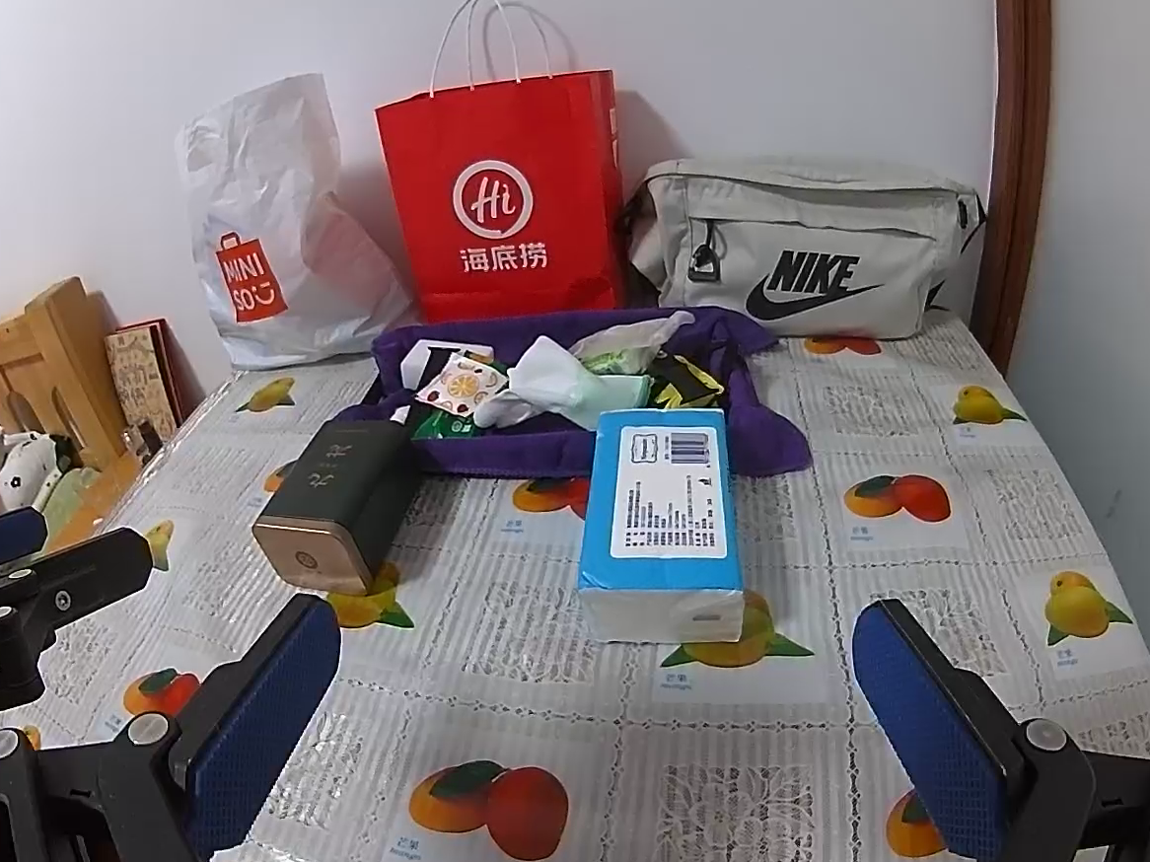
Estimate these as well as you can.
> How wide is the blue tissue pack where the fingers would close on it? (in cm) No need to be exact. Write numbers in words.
nine centimetres
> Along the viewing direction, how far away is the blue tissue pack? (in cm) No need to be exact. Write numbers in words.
thirty-three centimetres
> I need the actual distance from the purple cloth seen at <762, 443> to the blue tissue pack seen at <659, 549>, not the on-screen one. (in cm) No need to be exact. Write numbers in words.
sixteen centimetres
